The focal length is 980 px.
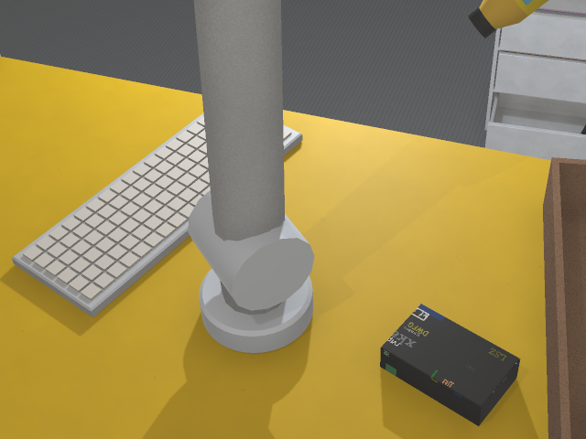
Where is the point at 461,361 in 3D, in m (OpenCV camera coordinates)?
(0.163, 0.137, 0.941)

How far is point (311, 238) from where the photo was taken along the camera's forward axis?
1.114m

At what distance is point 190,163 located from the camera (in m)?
1.190

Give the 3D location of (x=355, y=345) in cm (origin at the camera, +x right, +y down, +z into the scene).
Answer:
(6.4, 12.9, 100.3)

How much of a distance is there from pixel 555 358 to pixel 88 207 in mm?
555

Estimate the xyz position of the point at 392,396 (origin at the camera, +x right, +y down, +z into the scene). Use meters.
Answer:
(0.097, 0.173, 0.956)

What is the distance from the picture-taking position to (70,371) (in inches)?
39.27

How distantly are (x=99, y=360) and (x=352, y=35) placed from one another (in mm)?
2085

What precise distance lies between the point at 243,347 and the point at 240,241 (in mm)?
132

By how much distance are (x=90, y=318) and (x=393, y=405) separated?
33.6cm

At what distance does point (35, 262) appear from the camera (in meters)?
1.085

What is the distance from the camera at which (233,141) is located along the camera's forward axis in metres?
0.837

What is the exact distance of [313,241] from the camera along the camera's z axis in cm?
111.0

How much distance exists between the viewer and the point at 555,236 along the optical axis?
0.995 meters

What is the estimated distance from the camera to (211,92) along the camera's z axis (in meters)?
0.811

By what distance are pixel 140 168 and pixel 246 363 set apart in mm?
315

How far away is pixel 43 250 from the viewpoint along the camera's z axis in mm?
1102

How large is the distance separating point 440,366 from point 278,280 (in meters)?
0.176
